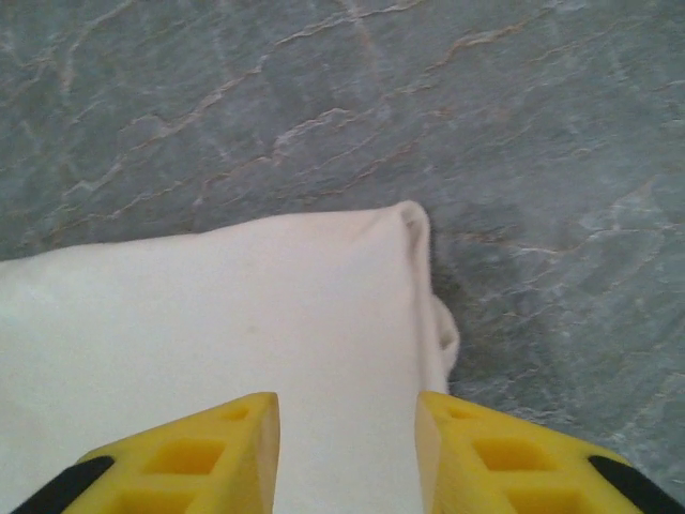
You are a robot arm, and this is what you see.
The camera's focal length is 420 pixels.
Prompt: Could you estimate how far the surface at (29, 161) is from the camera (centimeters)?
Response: roughly 24.0 centimeters

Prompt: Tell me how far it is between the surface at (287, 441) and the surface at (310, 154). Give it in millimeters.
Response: roughly 132 millimeters

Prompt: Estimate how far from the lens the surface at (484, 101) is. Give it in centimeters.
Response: roughly 16.4 centimeters

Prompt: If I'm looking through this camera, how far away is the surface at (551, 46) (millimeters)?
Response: roughly 156 millimeters

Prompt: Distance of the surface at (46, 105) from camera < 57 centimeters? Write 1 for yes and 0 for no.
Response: 1

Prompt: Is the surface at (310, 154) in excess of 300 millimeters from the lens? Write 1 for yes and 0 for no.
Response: 0

